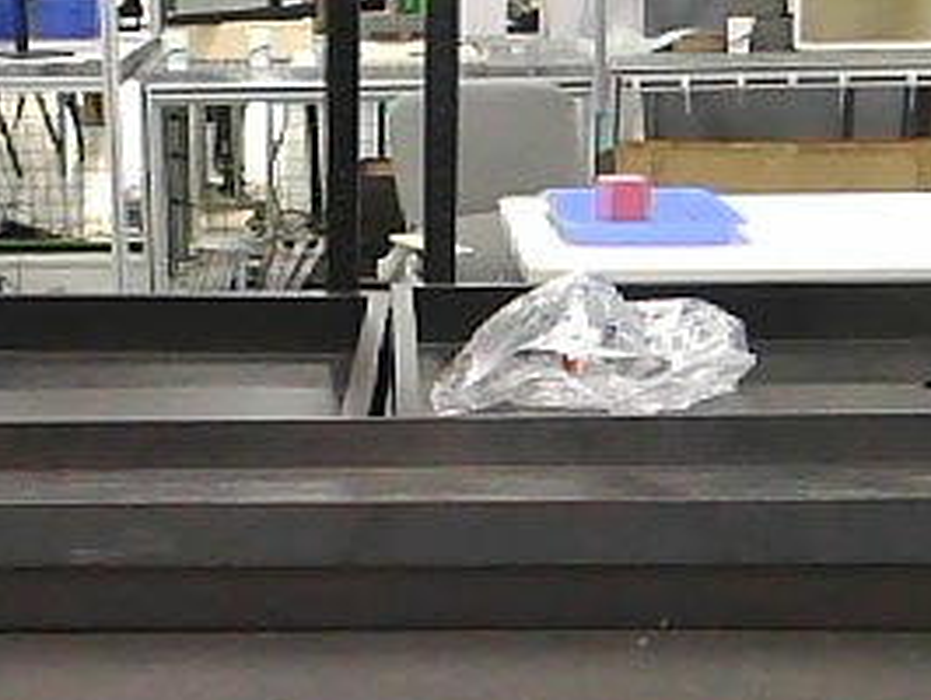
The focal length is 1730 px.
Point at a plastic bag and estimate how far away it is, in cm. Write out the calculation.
Position in the image: (568, 344)
Edges: (467, 344), (747, 344)
Size in pixels = 747 − 467 = 280 px
Physical size ≈ 26.0 cm
Distance = focal length × physical size / size in pixels = 1730 × 26.0 / 280 = 160.6 cm
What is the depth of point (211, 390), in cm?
168.1
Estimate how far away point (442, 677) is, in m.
0.885
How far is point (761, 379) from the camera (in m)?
1.692
